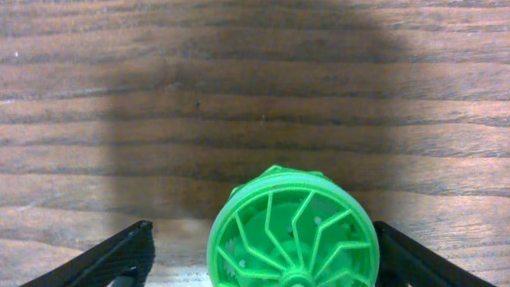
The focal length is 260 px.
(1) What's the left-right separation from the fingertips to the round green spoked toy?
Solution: right 1.1 centimetres
